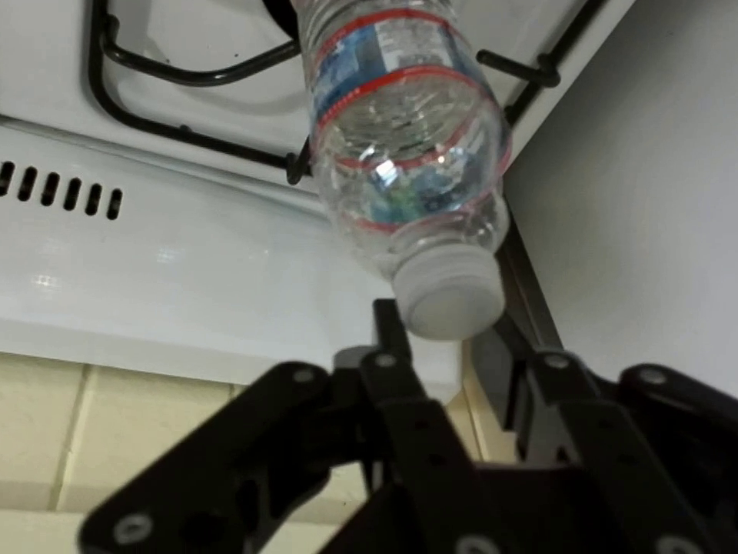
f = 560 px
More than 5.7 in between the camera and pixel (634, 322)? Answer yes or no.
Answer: yes
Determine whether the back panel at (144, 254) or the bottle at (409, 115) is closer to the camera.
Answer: the bottle
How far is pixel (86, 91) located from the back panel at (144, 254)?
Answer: 4 in
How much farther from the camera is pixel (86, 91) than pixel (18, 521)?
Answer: 2 in
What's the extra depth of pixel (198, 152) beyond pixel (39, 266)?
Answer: 2 in
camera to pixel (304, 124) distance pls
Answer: 13 in
